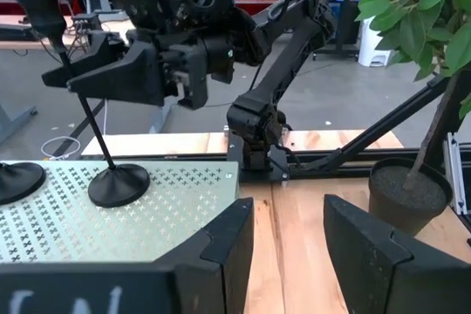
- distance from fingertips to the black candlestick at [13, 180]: 37.2 cm
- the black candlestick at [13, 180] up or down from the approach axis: down
